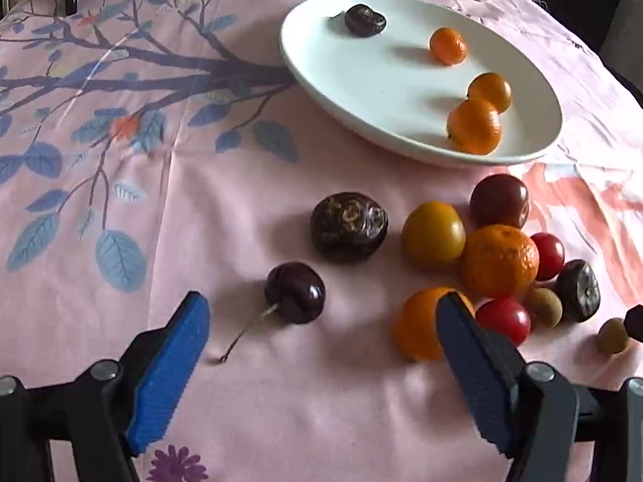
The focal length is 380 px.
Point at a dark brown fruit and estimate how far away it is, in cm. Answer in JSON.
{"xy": [350, 226], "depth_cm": 19.4}
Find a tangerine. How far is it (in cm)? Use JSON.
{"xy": [499, 262], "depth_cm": 17.6}
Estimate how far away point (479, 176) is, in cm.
25.7
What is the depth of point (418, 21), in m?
0.370
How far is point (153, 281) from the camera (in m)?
0.178
